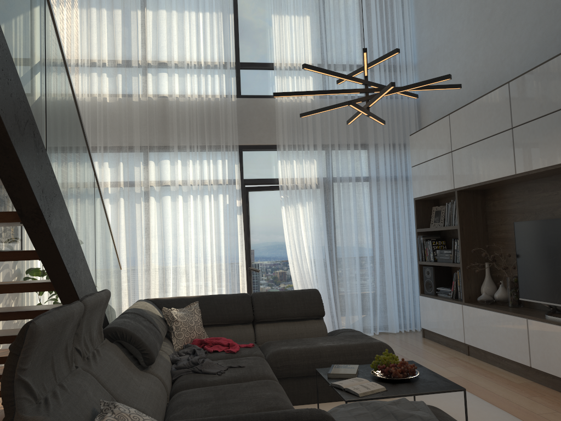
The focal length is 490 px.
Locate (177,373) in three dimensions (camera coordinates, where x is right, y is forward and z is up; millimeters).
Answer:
(-654, 3092, -1037)

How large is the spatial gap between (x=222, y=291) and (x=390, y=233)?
2.27 metres

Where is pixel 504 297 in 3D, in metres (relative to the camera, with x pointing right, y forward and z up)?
(2.12, 4.58, -0.82)

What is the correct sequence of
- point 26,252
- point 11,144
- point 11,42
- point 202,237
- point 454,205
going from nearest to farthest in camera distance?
point 11,144
point 11,42
point 26,252
point 454,205
point 202,237

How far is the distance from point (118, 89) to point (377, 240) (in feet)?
12.3

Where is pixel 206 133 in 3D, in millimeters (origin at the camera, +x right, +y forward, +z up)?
(-906, 5975, 947)

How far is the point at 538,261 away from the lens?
4.08 meters

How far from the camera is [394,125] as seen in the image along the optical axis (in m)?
6.45

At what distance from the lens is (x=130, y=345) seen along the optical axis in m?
2.78

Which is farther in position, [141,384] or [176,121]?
[176,121]

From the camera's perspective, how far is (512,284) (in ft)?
14.6

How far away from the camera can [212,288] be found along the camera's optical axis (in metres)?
5.83

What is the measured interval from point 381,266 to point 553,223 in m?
2.65

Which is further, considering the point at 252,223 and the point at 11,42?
the point at 252,223

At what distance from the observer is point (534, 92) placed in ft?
12.4

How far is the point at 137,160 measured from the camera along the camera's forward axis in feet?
19.0

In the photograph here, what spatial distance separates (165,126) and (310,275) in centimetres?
259

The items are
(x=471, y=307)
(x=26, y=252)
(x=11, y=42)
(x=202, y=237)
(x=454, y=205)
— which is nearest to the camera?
(x=11, y=42)

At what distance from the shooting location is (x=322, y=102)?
622 centimetres

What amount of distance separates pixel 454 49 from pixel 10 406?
18.2 ft

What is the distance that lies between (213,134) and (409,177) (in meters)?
2.59

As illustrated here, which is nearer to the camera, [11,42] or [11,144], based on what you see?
[11,144]

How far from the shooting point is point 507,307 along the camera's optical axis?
14.6 feet
